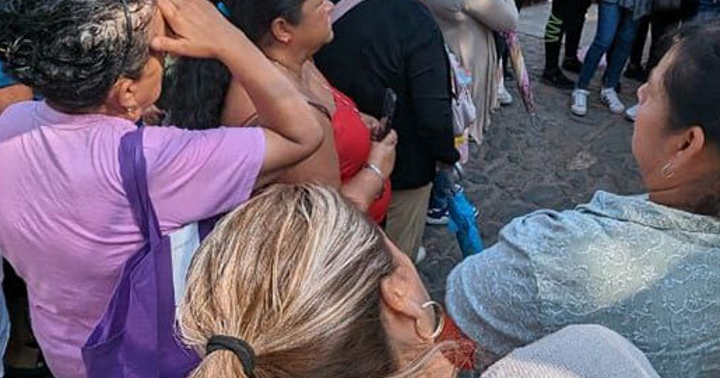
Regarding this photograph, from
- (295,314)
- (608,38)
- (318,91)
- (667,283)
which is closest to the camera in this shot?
(295,314)

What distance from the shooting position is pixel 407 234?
3.21 metres

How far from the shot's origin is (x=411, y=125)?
113 inches

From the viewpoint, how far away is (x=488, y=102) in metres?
3.89

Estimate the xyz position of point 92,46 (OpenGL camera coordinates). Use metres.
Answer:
(-0.57, 0.32, -1.69)

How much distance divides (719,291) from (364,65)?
1692mm

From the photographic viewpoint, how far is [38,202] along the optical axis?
1.82 meters

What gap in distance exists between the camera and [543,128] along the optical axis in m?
5.11

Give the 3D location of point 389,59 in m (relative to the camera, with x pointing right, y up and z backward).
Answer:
(0.12, 0.48, -2.70)

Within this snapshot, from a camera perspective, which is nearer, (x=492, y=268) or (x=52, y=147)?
(x=492, y=268)

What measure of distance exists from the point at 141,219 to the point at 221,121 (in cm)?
50

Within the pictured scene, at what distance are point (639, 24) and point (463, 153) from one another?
2588mm

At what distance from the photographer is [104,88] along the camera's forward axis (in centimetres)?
174

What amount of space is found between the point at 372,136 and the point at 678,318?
144cm

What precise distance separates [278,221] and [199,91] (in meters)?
1.27

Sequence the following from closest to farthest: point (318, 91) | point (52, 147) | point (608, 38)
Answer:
point (52, 147) < point (318, 91) < point (608, 38)

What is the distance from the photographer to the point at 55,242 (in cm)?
186

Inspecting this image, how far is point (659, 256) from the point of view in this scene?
131 centimetres

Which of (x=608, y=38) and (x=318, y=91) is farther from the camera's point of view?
(x=608, y=38)

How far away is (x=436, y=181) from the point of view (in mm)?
3845

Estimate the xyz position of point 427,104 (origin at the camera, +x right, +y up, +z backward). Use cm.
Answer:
(27, 33, -279)

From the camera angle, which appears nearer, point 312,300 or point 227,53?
point 312,300

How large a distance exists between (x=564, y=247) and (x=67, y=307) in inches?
50.8
